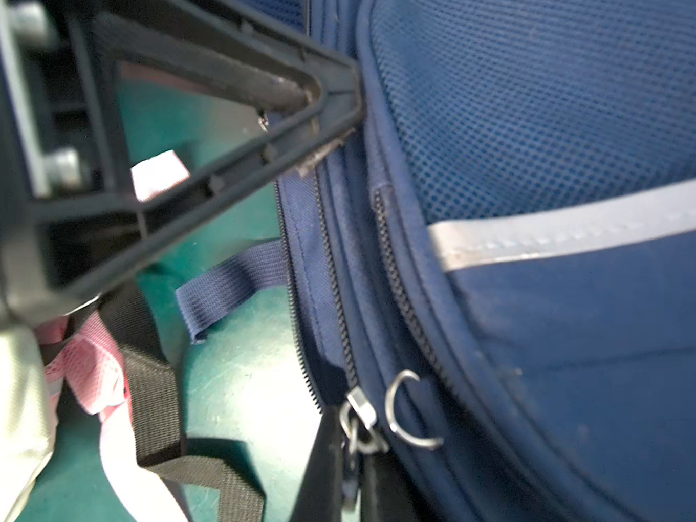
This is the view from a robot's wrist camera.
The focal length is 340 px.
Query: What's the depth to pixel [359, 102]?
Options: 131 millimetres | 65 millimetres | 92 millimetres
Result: 92 millimetres
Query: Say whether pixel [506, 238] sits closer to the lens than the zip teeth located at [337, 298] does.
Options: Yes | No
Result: Yes
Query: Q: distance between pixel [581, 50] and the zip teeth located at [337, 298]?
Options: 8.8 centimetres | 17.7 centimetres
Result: 8.8 centimetres
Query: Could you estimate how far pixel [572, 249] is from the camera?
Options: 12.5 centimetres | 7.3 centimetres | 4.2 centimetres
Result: 7.3 centimetres
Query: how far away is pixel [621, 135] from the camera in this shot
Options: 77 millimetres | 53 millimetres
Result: 77 millimetres
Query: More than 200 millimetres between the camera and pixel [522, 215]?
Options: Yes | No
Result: No
